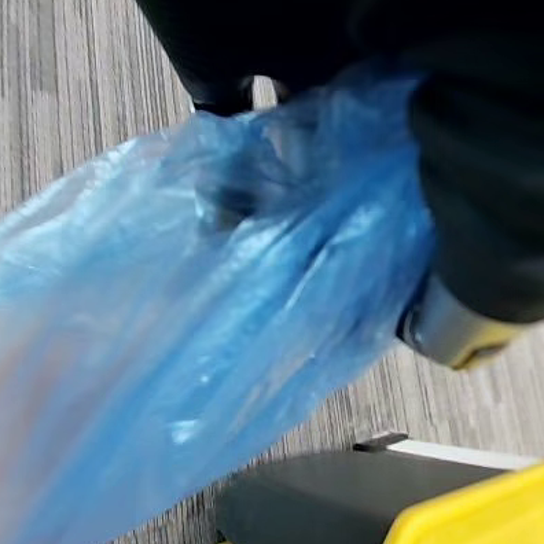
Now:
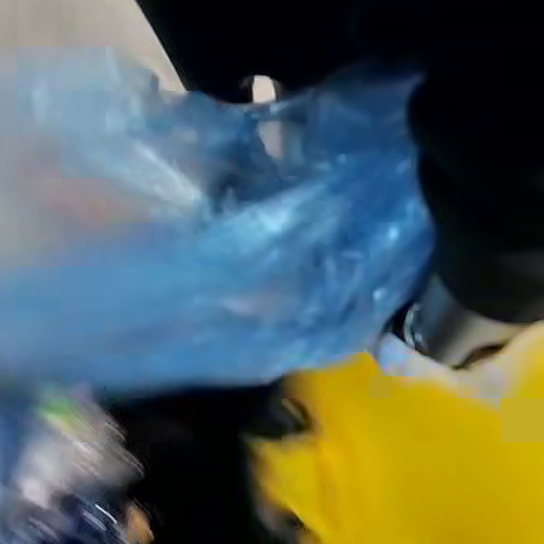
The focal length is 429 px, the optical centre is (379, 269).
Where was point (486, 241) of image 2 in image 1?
on the gripper
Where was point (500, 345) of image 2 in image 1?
on the gripper
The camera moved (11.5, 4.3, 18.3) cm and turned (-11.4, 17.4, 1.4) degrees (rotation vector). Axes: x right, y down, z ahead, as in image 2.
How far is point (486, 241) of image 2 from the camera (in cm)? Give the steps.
Same point in image 1: it moves with the camera, so can't triangulate
Depth by eye ≈ 7.0 cm
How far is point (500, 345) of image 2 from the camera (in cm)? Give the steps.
Same point in image 1: it moves with the camera, so can't triangulate
Depth by eye ≈ 10.1 cm
